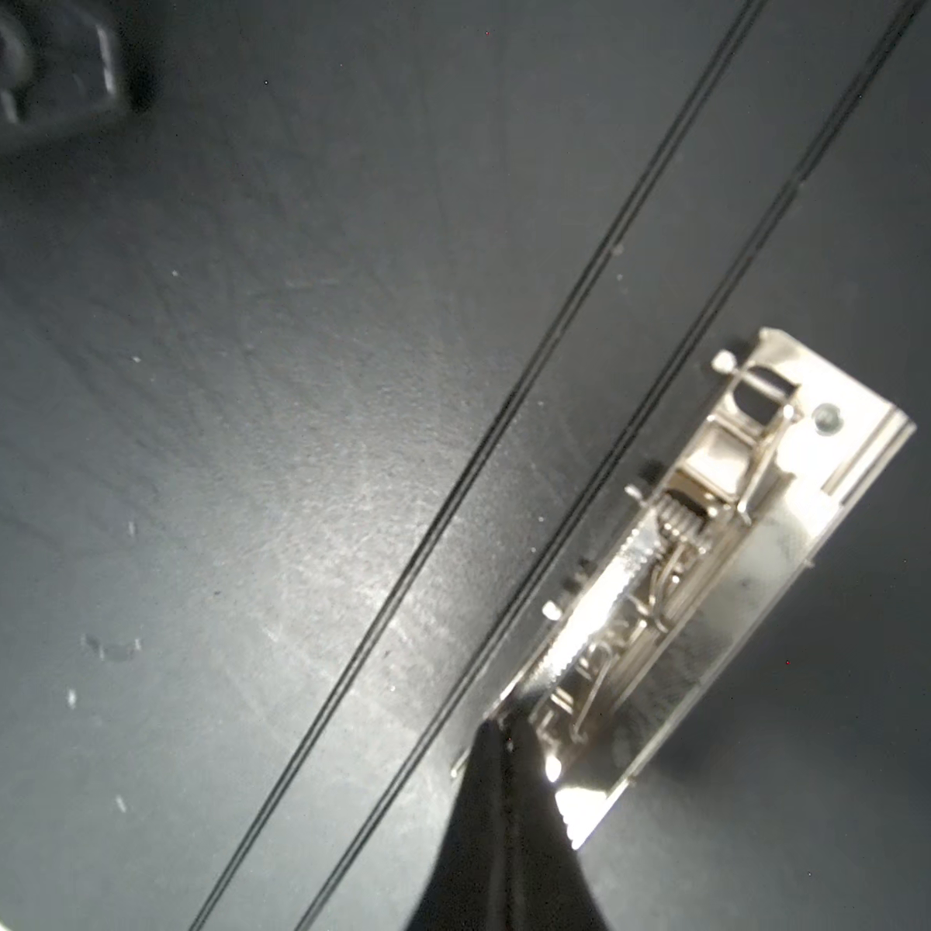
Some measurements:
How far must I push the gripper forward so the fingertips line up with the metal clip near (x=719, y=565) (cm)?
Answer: 0.9 cm.
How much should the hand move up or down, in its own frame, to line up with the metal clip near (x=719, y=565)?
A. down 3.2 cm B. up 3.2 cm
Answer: B.
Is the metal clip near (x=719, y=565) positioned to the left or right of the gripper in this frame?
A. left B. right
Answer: B.
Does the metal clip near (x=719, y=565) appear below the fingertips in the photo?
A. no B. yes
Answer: A.
